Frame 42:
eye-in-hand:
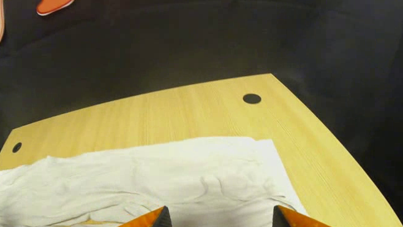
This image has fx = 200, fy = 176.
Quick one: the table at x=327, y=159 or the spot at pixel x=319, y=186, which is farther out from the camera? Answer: table at x=327, y=159
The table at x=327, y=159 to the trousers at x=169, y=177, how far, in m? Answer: 0.34
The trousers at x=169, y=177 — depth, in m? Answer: 0.34
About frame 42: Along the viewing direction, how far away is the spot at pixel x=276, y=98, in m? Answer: 0.57
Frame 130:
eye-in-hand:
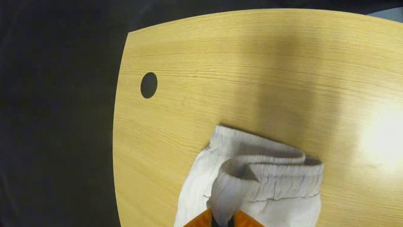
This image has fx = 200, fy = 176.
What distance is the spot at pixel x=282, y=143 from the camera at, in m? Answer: 0.22
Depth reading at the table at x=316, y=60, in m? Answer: 0.20
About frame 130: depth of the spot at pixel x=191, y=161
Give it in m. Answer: 0.30
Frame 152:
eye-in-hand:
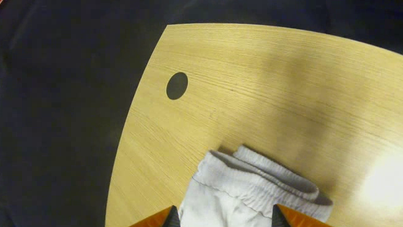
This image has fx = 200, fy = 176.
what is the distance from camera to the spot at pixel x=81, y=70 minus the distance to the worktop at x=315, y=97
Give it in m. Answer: 0.14
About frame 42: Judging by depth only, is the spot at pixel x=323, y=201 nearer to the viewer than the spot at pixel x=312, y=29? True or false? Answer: True.
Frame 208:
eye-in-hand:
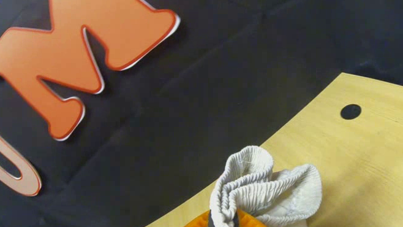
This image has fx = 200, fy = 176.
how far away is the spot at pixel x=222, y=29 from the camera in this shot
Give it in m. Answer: 0.39
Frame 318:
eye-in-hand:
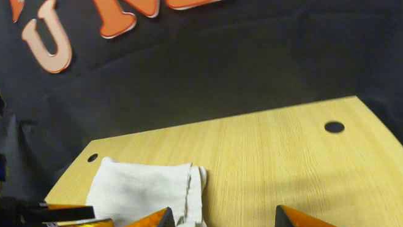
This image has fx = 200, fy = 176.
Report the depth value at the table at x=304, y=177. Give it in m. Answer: 0.32
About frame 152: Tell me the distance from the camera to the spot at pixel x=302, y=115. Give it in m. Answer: 0.21
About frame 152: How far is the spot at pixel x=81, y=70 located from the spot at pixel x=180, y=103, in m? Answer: 0.23
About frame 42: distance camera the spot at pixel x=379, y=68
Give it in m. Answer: 0.45
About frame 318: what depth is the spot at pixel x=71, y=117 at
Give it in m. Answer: 0.73
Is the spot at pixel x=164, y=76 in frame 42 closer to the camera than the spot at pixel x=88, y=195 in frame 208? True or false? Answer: False.
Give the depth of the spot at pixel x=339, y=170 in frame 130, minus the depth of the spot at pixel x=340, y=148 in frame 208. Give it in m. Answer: -0.11
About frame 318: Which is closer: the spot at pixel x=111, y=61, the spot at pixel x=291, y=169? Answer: spot at pixel x=291, y=169
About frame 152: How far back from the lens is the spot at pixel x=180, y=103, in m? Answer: 0.34
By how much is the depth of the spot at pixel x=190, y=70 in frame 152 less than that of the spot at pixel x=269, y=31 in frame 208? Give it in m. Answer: 0.06
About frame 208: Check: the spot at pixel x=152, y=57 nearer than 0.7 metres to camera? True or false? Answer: True.
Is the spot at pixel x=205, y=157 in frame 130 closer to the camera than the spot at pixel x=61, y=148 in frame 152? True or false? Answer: True.
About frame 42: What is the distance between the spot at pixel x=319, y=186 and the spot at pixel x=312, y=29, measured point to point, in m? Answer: 0.58
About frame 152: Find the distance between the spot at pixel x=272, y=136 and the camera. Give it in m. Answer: 0.22
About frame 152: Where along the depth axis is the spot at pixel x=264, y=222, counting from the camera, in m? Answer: 0.18
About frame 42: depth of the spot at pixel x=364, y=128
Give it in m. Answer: 0.60
